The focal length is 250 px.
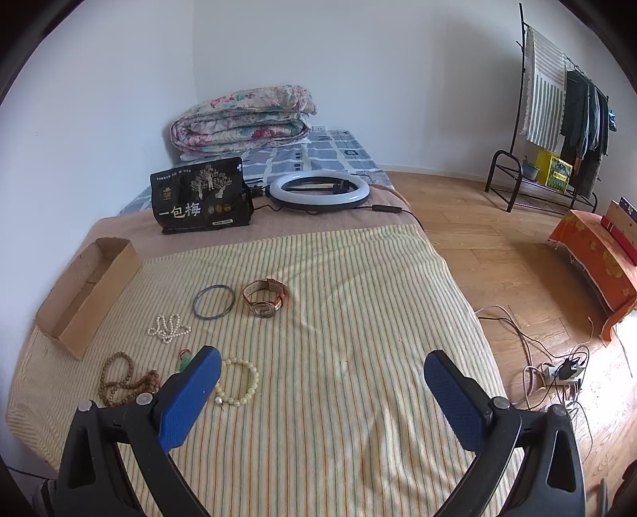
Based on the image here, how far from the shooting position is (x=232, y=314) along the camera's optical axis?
0.327 meters

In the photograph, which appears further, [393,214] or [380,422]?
[393,214]

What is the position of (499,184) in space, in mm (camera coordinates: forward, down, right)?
(1571, -788, 1533)

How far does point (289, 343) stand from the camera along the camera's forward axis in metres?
0.296

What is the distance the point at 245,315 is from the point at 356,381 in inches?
6.83

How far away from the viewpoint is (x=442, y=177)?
1650 millimetres

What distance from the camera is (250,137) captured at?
103.0 cm

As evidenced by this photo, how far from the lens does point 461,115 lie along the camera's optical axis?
1.306 meters

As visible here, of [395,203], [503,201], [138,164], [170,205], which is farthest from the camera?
[503,201]

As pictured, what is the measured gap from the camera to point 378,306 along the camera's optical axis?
0.336 m

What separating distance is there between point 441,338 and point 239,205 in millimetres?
441

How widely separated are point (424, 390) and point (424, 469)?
9.3 cm

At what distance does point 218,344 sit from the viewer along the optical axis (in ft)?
0.958

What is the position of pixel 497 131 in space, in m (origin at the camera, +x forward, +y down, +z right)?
(1.327, -1.180, 1.438)

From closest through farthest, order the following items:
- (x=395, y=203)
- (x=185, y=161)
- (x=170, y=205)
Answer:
(x=170, y=205) → (x=395, y=203) → (x=185, y=161)

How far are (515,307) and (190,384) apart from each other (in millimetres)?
1022

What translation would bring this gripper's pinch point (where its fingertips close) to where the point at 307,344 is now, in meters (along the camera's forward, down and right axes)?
(0.166, 0.048, -0.017)

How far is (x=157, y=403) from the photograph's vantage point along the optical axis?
0.060 meters

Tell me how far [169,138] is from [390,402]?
145.9 cm

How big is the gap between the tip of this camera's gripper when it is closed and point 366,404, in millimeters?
154

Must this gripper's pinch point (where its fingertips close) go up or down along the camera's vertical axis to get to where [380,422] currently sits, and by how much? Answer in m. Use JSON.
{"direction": "down", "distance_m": 0.116}

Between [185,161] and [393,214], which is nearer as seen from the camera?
[393,214]

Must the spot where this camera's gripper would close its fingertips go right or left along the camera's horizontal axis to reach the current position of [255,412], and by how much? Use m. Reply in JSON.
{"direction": "left", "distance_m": 0.072}

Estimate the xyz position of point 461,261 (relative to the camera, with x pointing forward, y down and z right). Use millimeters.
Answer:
(918, -65, 597)

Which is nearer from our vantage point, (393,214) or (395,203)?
(393,214)

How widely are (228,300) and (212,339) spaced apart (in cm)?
6.9

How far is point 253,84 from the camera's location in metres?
1.177
